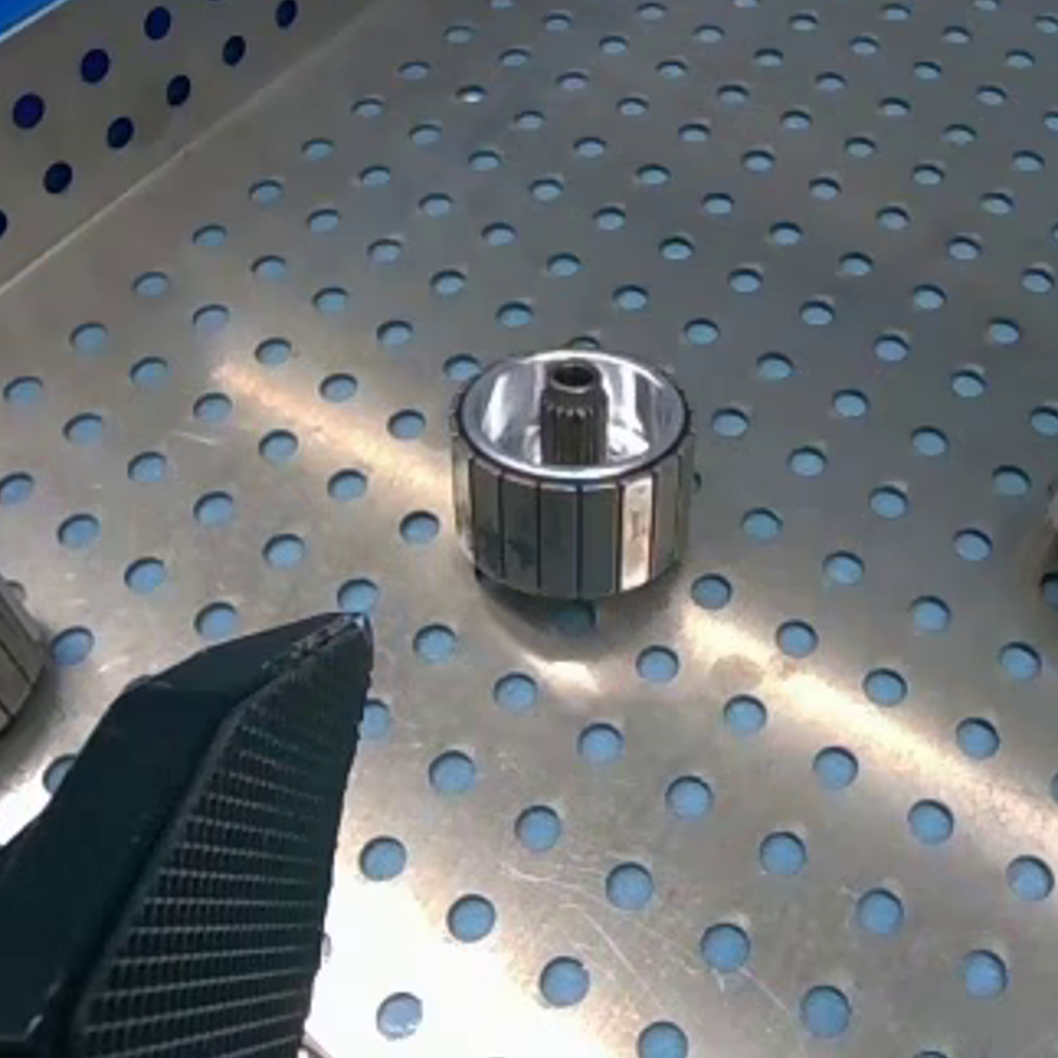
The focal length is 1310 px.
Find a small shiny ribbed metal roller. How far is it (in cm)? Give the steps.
Position in the image: (571, 440)
Endpoints: (571, 352), (571, 597)
Apparent size = 597 - 352 = 245 px
True size ≈ 3.8 cm
Depth = focal length · true size / apparent size = 1310 · 3.8 / 245 = 20.3 cm
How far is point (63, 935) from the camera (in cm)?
5.9
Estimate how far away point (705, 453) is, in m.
0.236
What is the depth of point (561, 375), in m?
0.202
